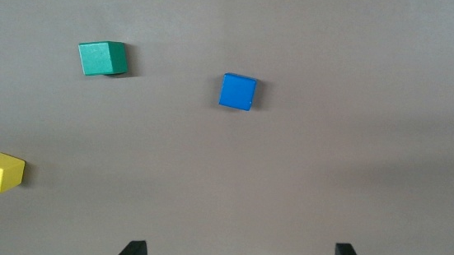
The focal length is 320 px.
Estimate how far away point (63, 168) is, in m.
0.59
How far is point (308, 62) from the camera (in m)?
0.53
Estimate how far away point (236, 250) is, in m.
0.62
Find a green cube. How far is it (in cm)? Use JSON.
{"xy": [103, 57], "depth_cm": 49.5}
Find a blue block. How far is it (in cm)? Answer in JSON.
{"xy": [239, 88], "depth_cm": 49.5}
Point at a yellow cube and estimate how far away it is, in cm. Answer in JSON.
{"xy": [11, 166], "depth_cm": 56.5}
